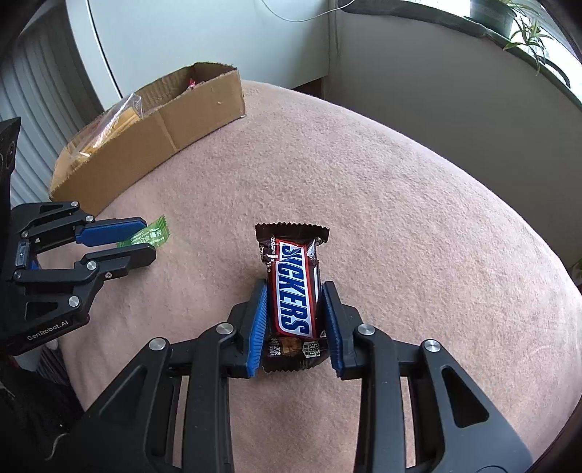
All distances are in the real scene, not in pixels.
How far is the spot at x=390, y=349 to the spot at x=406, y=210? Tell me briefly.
I'd say 0.119 m.
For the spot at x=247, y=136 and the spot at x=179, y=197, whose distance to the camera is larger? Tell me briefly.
The spot at x=247, y=136, it's more distant.
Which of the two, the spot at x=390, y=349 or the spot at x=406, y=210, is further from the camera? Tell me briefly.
The more distant is the spot at x=406, y=210.
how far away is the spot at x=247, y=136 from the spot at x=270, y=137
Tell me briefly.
The distance is about 0.026 m.
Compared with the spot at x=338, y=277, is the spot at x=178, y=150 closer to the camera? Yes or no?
no
